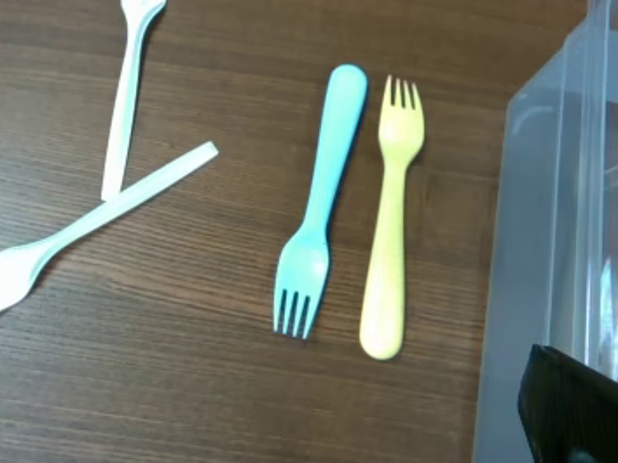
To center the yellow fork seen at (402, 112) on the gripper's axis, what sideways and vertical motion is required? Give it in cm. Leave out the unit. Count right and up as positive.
[8.5, -3.9]
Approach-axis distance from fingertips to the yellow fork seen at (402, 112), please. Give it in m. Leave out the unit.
0.236
